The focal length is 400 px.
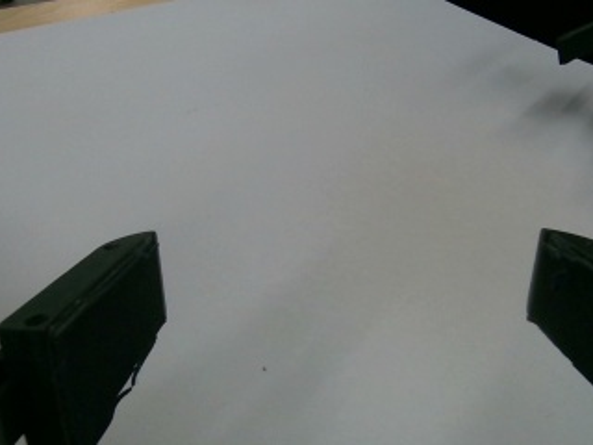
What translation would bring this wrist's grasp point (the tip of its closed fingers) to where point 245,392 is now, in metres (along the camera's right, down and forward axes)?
(-0.034, 0.065, 0.056)

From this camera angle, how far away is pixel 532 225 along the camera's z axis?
0.865 feet

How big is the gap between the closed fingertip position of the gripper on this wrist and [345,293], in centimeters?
10.2

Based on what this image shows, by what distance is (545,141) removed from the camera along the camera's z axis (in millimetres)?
337

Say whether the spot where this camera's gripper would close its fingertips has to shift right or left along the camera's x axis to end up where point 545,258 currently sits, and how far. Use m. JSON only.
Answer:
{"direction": "right", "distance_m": 0.039}

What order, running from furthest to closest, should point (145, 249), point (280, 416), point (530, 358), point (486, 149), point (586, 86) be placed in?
1. point (586, 86)
2. point (486, 149)
3. point (530, 358)
4. point (280, 416)
5. point (145, 249)

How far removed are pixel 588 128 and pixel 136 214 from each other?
0.393 m

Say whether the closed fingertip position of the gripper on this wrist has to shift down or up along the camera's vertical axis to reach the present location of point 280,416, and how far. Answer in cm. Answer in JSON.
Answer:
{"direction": "down", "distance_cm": 7.3}

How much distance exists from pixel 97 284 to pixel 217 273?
0.138 meters

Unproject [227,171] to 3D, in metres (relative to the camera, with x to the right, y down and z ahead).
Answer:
(-0.045, -0.033, 0.259)

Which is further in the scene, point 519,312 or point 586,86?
point 586,86

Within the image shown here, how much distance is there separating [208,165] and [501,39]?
1.384 feet

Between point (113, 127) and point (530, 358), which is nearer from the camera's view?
point (530, 358)

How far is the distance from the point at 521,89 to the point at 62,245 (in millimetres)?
421

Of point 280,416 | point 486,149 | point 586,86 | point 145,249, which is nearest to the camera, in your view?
point 145,249

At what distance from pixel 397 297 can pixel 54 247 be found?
0.178 m

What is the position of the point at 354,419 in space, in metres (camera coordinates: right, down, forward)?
(0.024, 0.083, 0.167)

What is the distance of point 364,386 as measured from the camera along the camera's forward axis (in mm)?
177

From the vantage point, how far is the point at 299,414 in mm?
166

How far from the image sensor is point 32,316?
2.38 inches

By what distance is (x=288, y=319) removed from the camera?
0.194 m

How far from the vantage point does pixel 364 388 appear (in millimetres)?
176

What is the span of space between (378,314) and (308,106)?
188 mm

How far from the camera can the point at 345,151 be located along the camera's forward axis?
0.290 meters

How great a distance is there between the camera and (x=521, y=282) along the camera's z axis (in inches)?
9.01

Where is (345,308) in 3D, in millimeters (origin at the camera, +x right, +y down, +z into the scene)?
(25, 43, 202)

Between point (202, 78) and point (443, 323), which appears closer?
point (443, 323)
